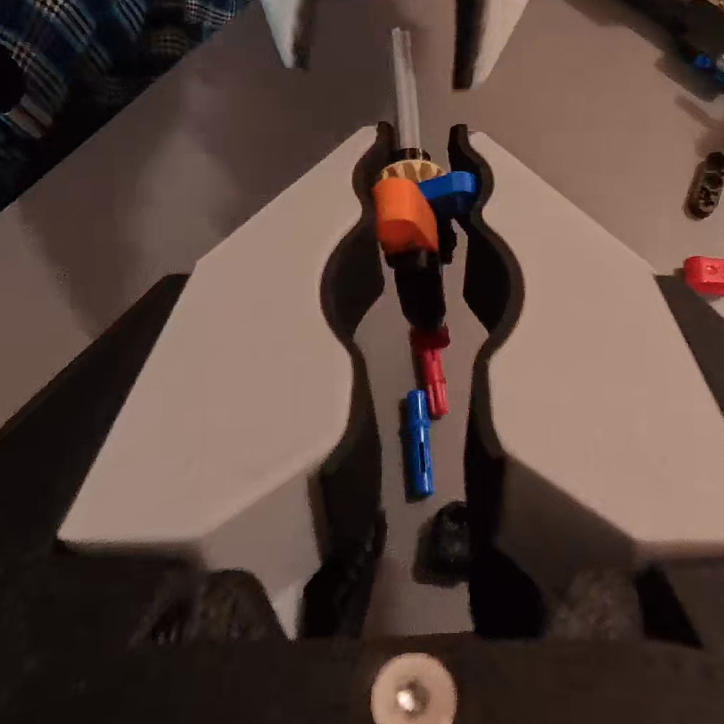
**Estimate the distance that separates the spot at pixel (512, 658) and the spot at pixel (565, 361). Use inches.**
It's about 1.4 in.

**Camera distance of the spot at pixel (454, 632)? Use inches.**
Approximately 6.7 in.

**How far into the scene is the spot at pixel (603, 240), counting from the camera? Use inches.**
Maybe 3.8 in.

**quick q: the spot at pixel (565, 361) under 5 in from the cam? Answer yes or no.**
yes

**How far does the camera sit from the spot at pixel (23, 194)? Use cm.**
Looks like 20.4 cm.

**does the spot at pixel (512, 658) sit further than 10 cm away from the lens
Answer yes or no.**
no

